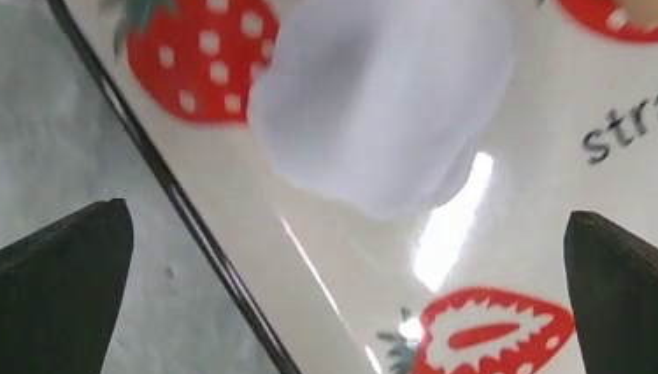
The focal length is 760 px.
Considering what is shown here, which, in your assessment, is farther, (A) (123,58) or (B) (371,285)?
(B) (371,285)

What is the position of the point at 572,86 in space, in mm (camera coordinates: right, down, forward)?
(81, -33, 244)

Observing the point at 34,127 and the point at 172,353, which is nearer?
the point at 34,127

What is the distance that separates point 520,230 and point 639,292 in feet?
0.49

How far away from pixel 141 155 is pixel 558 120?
0.441 feet

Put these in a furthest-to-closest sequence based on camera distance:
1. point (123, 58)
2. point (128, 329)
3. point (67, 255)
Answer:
point (128, 329), point (123, 58), point (67, 255)

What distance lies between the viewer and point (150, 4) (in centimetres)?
22.0

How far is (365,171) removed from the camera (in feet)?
0.78

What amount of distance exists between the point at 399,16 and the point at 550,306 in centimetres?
11.7

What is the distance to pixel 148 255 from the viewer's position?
24.3 centimetres

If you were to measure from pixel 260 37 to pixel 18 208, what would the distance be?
89 mm

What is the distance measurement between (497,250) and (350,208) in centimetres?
5.4

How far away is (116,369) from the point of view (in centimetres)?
25.2

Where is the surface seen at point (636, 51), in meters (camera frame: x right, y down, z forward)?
(0.103, -0.045, 0.244)

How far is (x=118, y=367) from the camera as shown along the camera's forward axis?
0.25 m

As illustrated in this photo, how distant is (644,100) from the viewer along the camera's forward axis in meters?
0.25

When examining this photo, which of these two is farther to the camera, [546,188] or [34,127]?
[546,188]

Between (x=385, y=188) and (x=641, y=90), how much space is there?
0.307 ft

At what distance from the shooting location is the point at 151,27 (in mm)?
222

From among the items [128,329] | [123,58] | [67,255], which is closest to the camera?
[67,255]

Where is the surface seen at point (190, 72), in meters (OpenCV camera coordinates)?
(-0.041, -0.034, 0.226)

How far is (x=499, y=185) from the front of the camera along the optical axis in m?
0.25

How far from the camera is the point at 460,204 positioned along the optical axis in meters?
0.25
